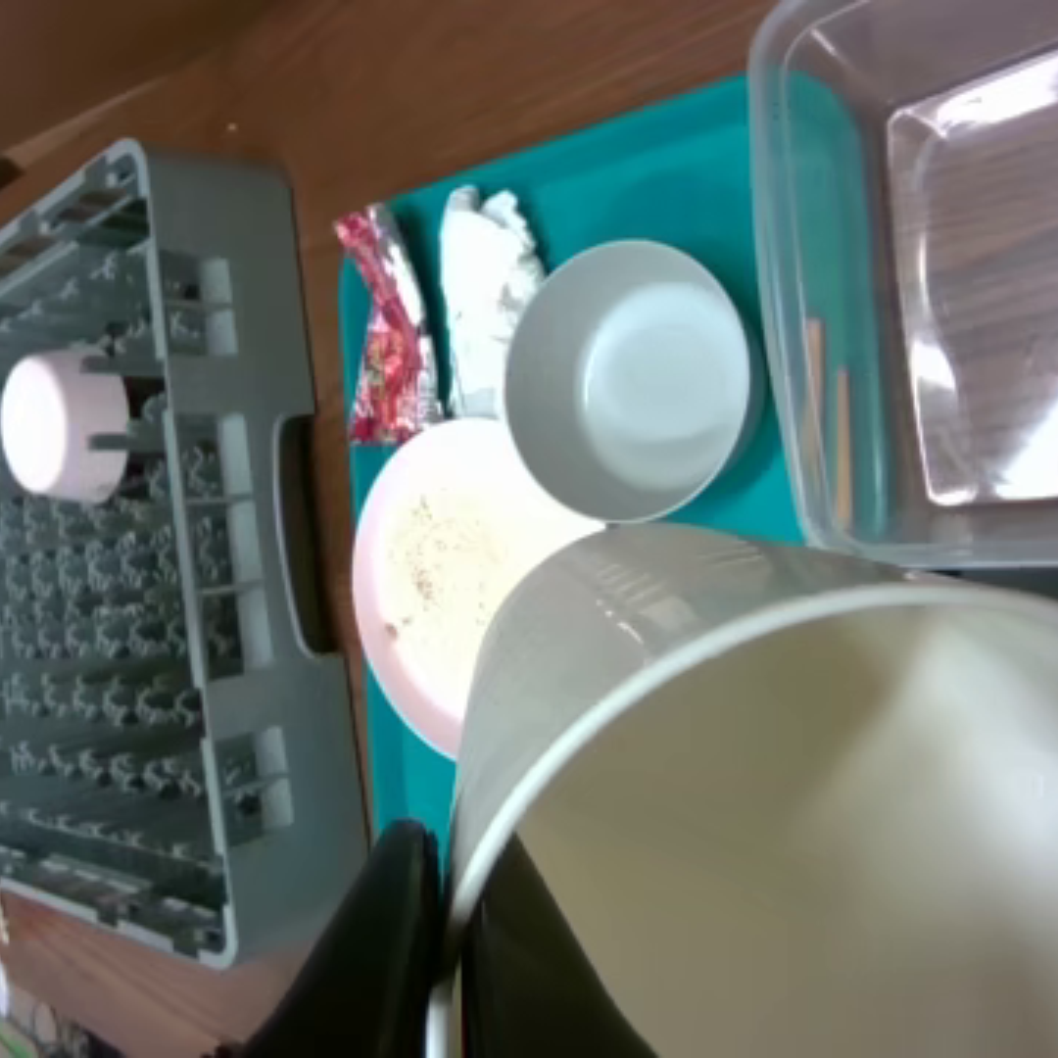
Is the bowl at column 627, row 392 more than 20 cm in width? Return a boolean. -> False
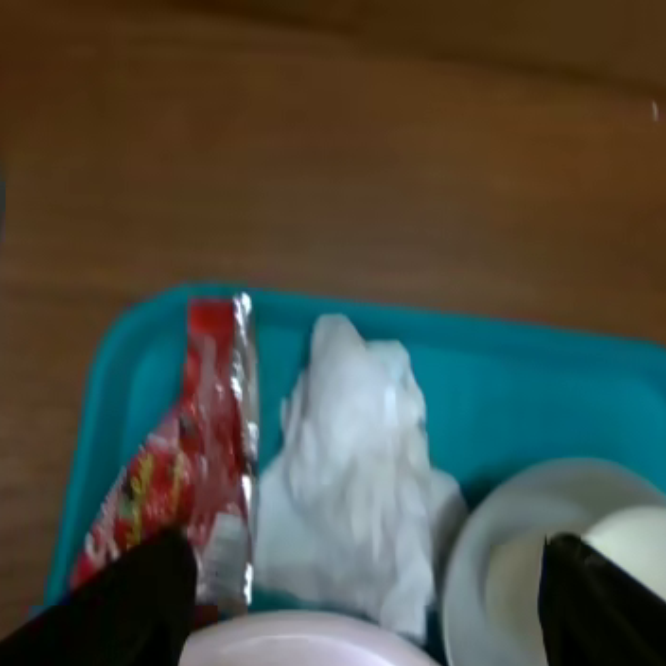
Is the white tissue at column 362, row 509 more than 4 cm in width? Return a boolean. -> True
